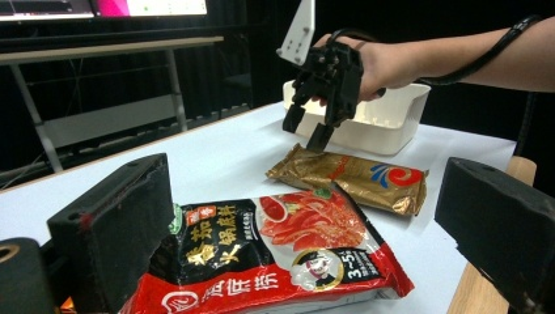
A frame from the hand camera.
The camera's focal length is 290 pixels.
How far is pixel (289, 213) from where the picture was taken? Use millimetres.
283
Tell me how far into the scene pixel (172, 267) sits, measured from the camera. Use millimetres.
239
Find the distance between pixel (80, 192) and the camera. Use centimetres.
38.3
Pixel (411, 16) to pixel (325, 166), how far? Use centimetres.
82.7
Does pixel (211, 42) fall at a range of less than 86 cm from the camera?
no
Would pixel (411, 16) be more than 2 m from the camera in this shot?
no
